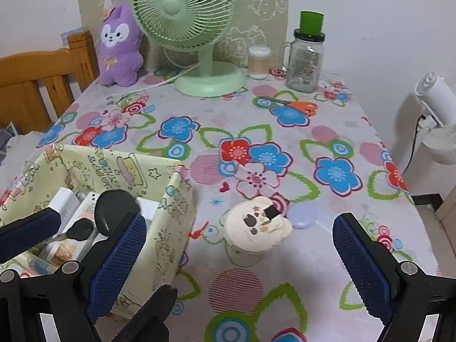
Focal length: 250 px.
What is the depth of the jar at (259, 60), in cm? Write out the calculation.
Actual size ≈ 8.9 cm
Opposite edges: (259, 44), (259, 79)
Size in the image = 79 - 44 = 35 px
Depth = focal length × actual size / size in the image = 250 × 8.9 / 35 = 63.6 cm
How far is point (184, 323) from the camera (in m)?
0.205
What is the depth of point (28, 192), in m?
0.218
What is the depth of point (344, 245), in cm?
9.7
